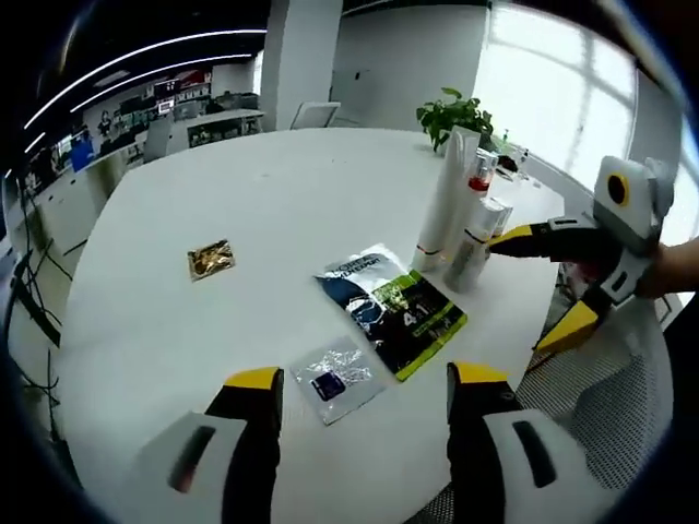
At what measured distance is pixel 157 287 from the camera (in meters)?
0.217

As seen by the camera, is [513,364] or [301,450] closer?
[301,450]

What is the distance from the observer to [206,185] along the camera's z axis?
1.456 ft

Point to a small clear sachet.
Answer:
(333, 382)

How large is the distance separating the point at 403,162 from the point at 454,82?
7.224 feet

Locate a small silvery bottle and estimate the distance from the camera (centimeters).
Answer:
(472, 246), 23.7 centimeters

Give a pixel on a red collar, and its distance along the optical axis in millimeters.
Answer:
(478, 186), 246 millimeters

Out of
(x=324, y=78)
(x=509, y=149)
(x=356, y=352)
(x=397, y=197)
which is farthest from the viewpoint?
(x=324, y=78)

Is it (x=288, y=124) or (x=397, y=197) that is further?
(x=288, y=124)

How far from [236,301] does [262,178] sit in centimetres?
35.7

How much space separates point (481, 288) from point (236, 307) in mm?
317

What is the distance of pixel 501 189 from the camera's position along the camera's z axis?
0.738m

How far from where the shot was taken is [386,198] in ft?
1.533

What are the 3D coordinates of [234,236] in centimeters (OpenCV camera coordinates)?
(-18.2, -3.8, 31.3)

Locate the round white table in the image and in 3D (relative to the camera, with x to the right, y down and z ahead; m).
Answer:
(273,197), at (-0.158, -0.125, 0.417)

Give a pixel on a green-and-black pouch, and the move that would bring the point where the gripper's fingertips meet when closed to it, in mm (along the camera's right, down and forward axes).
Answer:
(393, 306), offset (45, -1, 125)

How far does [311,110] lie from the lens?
3.516 ft

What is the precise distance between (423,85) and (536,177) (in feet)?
5.471

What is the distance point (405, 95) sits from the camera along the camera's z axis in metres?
2.308

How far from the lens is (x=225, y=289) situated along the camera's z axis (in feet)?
0.782

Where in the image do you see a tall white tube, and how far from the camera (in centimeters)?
(446, 202), 23.7 centimeters

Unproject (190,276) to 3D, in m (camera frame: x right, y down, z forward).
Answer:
(-0.211, 0.020, 0.242)

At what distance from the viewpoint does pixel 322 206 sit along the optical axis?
40.4 centimetres
